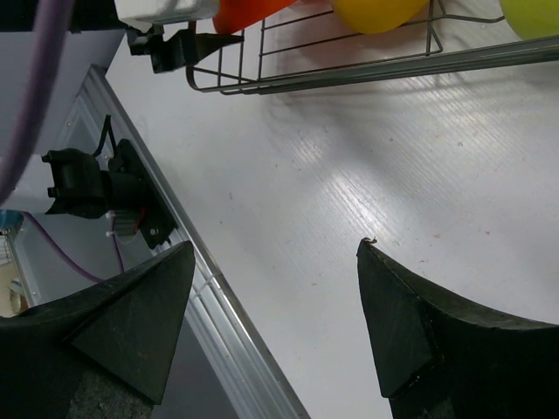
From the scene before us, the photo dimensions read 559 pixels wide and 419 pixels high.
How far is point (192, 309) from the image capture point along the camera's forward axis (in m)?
0.507

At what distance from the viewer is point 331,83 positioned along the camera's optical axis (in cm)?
37.9

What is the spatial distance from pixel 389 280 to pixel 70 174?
46.7cm

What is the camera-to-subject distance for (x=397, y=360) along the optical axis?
0.094m

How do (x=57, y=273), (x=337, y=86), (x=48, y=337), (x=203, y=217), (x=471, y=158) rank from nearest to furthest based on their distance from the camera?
(x=48, y=337)
(x=471, y=158)
(x=337, y=86)
(x=203, y=217)
(x=57, y=273)

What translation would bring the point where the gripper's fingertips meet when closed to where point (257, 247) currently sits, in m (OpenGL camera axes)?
(-0.032, -0.032, -0.293)

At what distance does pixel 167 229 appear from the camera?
52.3cm

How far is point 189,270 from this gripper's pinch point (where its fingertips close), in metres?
0.037

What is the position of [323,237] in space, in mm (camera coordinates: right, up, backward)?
(42, -34, -388)

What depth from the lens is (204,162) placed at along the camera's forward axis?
0.495 m

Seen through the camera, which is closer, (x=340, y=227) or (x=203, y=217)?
(x=340, y=227)

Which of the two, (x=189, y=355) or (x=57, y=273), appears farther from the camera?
(x=57, y=273)

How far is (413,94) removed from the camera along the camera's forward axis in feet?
1.085

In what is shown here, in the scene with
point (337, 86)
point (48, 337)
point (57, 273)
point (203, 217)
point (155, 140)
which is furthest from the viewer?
point (57, 273)

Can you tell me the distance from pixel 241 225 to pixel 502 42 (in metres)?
0.338

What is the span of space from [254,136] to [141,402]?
0.375 m

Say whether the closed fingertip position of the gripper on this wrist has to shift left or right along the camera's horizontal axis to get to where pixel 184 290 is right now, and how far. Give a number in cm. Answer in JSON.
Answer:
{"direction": "left", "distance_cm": 3.5}

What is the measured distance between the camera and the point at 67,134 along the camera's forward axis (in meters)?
0.723

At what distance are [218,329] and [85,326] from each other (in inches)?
17.10

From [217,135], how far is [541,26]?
37.3cm

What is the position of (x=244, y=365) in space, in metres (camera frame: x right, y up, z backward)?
(-0.056, -0.208, -0.452)

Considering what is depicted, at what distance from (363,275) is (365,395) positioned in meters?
0.287

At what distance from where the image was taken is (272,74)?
42.3cm

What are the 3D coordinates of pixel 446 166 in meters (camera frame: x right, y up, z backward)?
(0.148, 0.038, -0.315)

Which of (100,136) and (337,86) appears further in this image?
(100,136)

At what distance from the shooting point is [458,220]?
0.310 meters

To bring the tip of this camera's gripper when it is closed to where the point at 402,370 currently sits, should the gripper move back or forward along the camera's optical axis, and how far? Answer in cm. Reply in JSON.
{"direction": "back", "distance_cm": 5.9}
